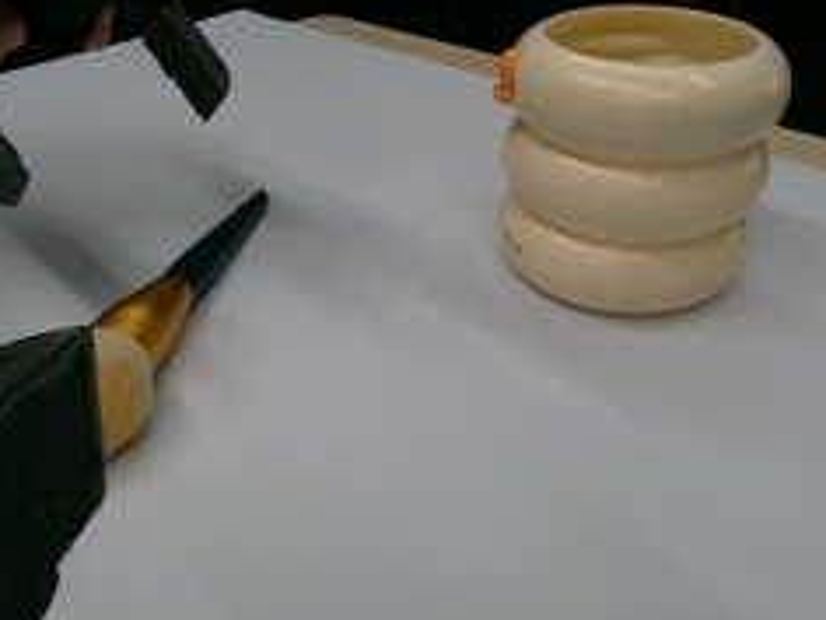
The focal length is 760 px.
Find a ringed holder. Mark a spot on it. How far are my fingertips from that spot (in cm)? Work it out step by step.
Where the fingertips would meet: at (454, 338), depth: about 11.2 cm
Ringed holder: at (631, 166), depth: about 26.6 cm
Forward = object depth - fingertip depth = 26.6 - 11.2 = 15.4 cm
Right of the fingertips: about 7.4 cm
Down from the fingertips: about -5.1 cm
Total distance = sqrt(forward^2 + right^2 + down^2) = sqrt(15.4^2 + 7.4^2 + (-5.1)^2) = 17.8 cm
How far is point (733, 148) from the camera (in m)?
0.262
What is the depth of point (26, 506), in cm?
7.1
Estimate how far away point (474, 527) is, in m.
0.222
